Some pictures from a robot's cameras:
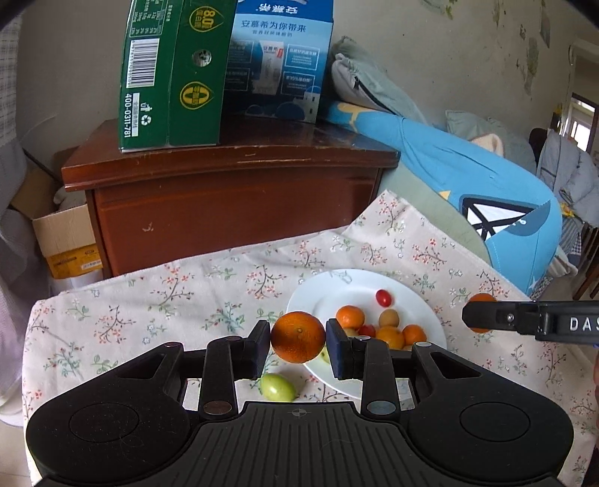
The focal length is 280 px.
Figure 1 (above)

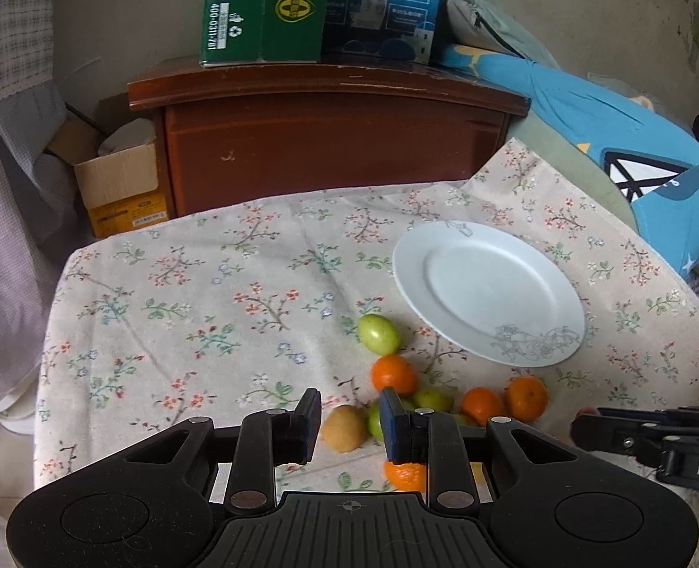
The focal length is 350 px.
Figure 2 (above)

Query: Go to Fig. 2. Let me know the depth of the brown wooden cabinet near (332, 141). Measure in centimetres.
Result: Around 38 centimeters
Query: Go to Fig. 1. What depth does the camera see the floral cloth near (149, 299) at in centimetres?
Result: Around 31 centimeters
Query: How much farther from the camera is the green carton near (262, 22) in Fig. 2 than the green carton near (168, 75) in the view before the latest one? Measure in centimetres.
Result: 4 centimeters
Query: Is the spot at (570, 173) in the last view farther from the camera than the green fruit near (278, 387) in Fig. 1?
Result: Yes
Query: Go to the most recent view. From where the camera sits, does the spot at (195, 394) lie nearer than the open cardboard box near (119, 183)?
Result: Yes
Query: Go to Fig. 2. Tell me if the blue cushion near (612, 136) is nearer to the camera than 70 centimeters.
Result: Yes
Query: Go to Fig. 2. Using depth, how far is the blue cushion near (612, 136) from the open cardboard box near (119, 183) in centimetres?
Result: Around 64 centimeters
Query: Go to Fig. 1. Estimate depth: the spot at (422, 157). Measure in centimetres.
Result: Around 40 centimeters
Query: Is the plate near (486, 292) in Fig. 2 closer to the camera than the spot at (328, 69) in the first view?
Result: Yes
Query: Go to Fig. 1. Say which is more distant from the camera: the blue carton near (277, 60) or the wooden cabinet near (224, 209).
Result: The blue carton
